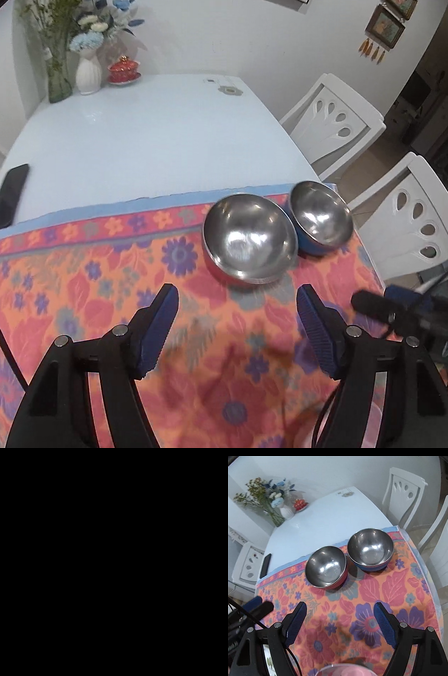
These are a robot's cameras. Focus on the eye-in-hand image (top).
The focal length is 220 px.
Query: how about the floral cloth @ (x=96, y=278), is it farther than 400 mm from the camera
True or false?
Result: false
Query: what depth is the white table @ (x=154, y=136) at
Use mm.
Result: about 433 mm
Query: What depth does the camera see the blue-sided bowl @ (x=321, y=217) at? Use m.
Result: about 0.338 m
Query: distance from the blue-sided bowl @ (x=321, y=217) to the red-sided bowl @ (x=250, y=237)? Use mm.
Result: about 134 mm
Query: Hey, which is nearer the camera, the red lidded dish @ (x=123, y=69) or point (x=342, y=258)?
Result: point (x=342, y=258)
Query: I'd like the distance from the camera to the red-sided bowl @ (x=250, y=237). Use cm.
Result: about 30.2 cm
